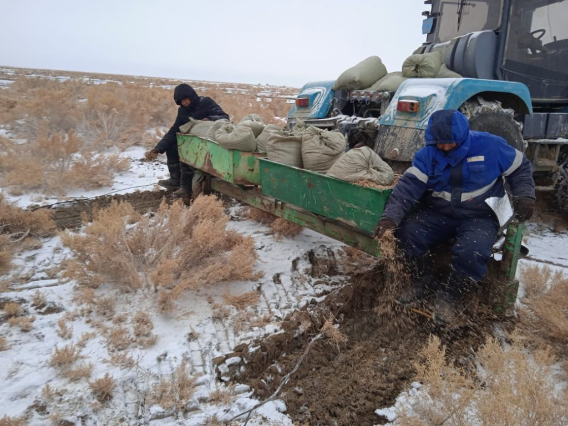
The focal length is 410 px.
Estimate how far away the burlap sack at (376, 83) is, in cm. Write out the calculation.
Opposite edges: (366, 90), (388, 74)
Physical size ~ 33.0 cm
Apparent size = sqrt((388 - 366)**2 + (90 - 74)**2) = 27 px
Depth = focal length * physical size / apparent size = 410 * 33.0 / 27 = 501.1 cm
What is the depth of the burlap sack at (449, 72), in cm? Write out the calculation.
Opposite edges: (435, 77), (462, 77)
Physical size ~ 29.8 cm
Apparent size = 462 - 435 = 27 px
Depth = focal length * physical size / apparent size = 410 * 29.8 / 27 = 452.5 cm
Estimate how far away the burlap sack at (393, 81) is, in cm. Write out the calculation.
Opposite edges: (378, 91), (401, 72)
Physical size ~ 34.1 cm
Apparent size = sqrt((401 - 378)**2 + (91 - 72)**2) = 30 px
Depth = focal length * physical size / apparent size = 410 * 34.1 / 30 = 466.0 cm
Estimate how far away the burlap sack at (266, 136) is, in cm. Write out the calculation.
Opposite edges: (277, 125), (257, 151)
Physical size ~ 35.1 cm
Apparent size = sqrt((277 - 257)**2 + (151 - 125)**2) = 33 px
Depth = focal length * physical size / apparent size = 410 * 35.1 / 33 = 436.1 cm
